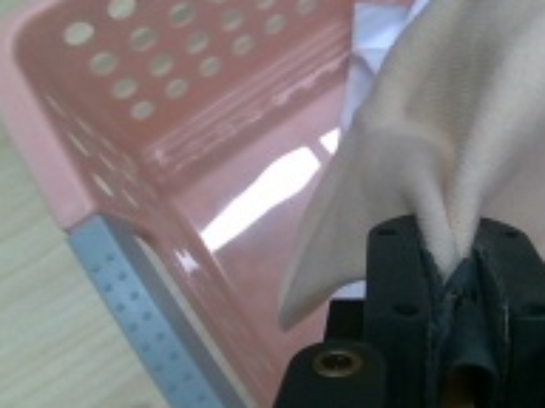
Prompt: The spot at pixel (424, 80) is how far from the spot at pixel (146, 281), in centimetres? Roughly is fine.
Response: Roughly 8 cm

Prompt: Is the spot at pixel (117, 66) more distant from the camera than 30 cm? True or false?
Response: False

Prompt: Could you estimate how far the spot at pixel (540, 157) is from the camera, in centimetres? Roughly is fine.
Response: Roughly 13 cm

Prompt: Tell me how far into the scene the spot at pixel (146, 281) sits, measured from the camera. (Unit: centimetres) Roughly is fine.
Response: Roughly 16 cm

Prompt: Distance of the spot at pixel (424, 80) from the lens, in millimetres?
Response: Roughly 139 mm

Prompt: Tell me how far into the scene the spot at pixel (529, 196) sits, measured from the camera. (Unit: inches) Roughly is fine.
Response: Roughly 5 in

